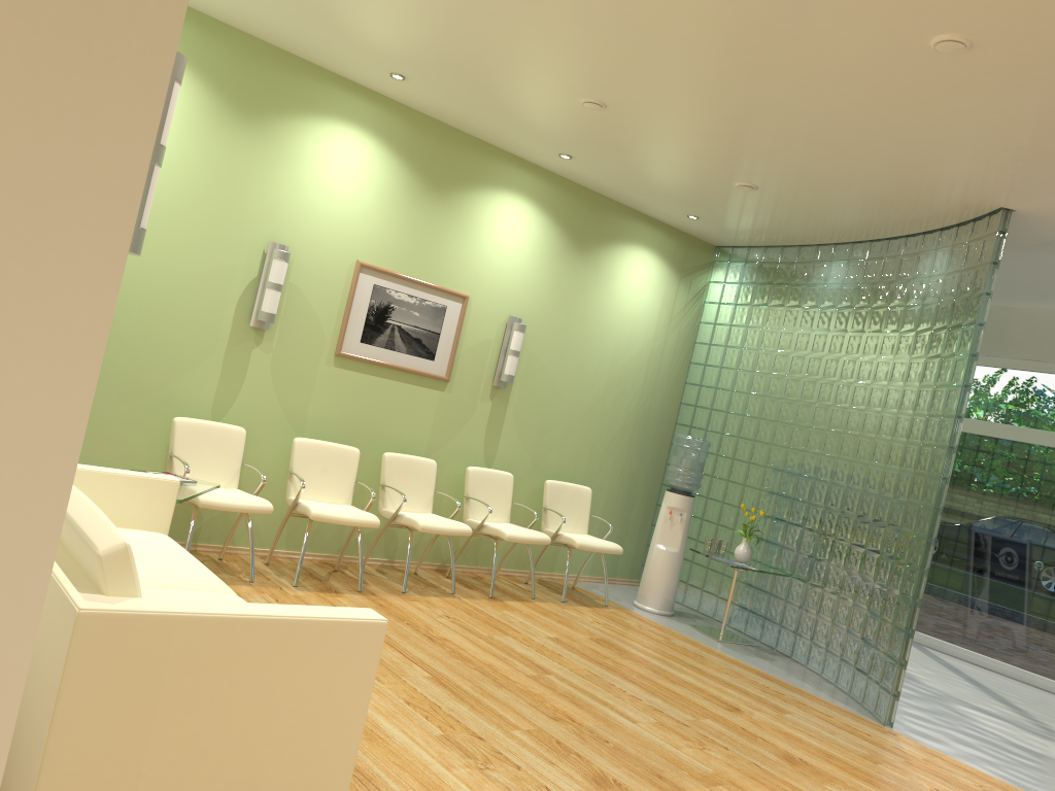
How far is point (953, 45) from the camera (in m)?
3.849
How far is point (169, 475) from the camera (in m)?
4.909
